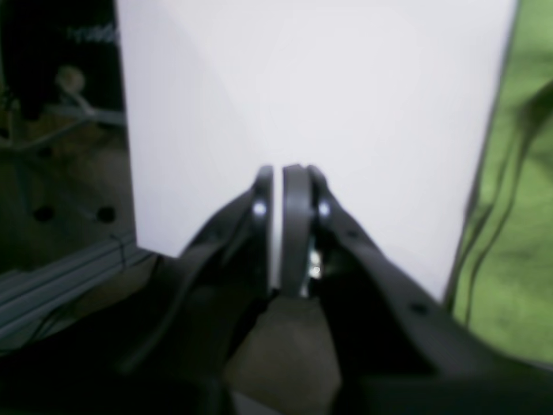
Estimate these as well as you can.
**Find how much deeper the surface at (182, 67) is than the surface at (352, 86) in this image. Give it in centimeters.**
4.2cm

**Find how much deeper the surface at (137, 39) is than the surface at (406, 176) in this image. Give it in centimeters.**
5.2cm

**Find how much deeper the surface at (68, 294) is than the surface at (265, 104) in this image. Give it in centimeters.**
34.2cm

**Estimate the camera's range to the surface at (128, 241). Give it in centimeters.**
64.7cm

